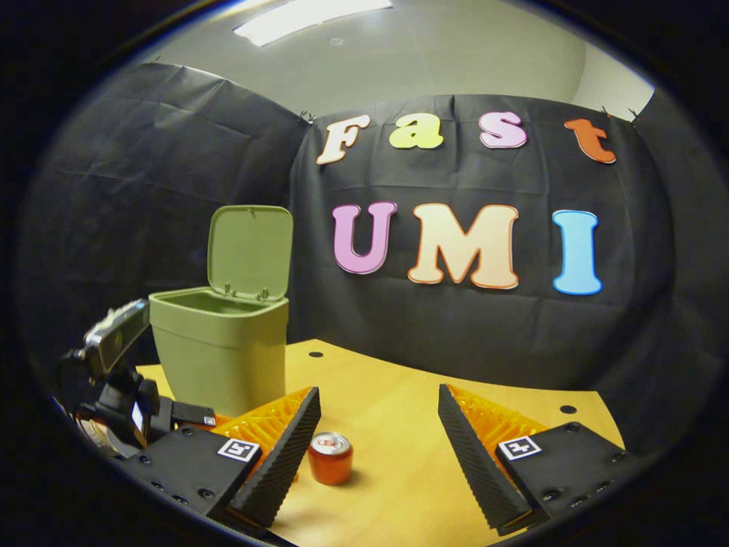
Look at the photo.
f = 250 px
From the lens, the can located at column 329, row 459 is about 235 millimeters away.
Comparing the point at column 335, row 264 with the point at column 538, row 217, the object at greater depth is the point at column 335, row 264.
The range from the camera to the point at column 194, row 374 is 252 millimeters.
